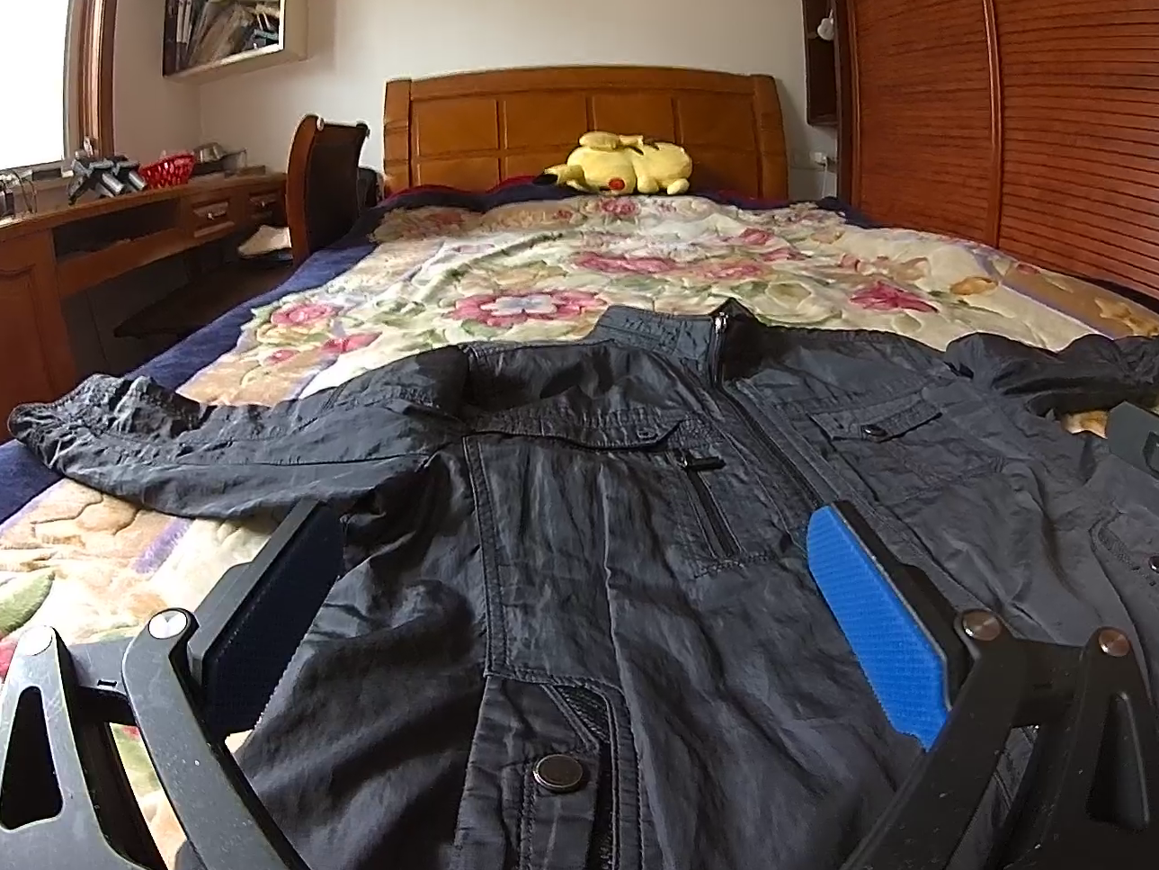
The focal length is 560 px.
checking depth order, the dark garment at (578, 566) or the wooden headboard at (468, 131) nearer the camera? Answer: The dark garment.
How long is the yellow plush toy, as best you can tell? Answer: About 0.39 m.
